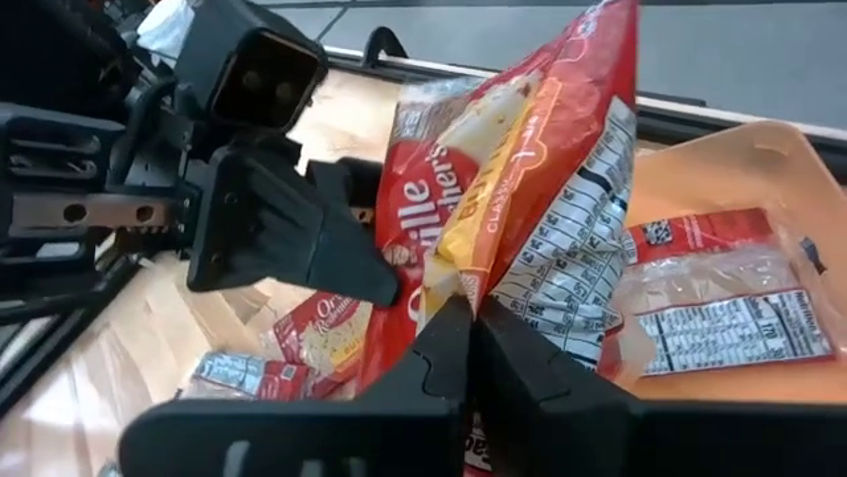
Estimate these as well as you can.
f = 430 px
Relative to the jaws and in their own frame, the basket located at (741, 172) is 192 mm right, 1 mm up and 181 mm forward.
